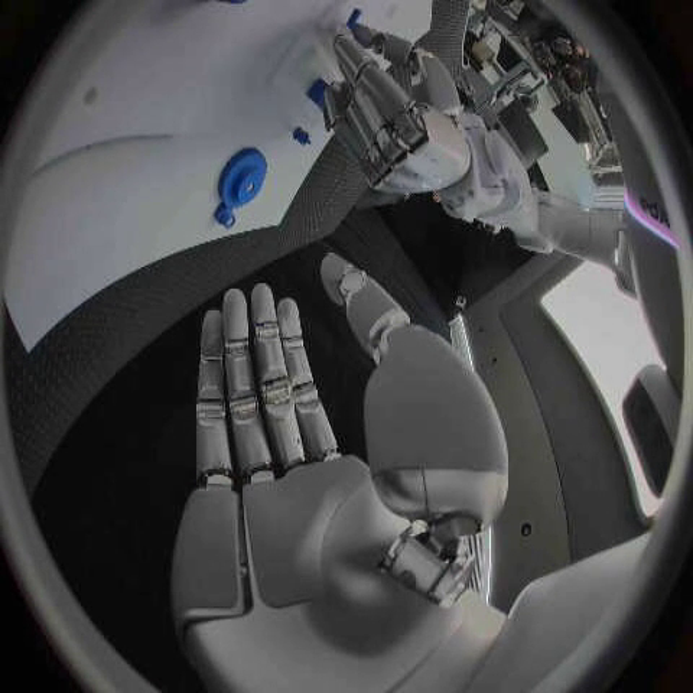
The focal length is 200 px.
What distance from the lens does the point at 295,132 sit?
16.8cm

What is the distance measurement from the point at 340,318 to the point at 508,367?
6.530ft

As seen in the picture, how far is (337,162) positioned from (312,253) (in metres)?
0.87

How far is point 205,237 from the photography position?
7.62 inches

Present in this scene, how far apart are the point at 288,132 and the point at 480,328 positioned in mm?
2915

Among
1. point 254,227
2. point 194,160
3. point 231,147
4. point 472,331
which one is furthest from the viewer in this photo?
point 472,331

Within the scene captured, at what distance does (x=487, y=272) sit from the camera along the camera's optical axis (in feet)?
7.45

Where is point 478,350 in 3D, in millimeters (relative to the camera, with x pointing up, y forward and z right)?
(-47, 2161, 1794)

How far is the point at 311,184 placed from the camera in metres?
0.32

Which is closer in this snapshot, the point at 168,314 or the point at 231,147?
the point at 231,147

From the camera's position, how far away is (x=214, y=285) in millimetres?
298

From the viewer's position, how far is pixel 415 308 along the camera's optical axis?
2.01m

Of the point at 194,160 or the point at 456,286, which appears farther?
the point at 456,286

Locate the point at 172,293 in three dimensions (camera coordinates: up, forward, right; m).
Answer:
(0.058, 0.205, -0.235)

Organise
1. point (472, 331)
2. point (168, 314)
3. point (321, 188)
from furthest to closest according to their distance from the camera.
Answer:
point (472, 331) > point (321, 188) > point (168, 314)

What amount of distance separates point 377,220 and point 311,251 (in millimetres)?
1484

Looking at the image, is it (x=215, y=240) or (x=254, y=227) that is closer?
(x=215, y=240)

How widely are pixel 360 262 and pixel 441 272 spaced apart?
170.6cm

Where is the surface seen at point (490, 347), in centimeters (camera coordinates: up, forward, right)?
(-1.6, 202.1, 187.7)

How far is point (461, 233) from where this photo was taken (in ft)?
7.08

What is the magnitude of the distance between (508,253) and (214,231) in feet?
10.39

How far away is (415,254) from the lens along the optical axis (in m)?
2.57

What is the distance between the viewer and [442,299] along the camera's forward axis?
9.048 feet
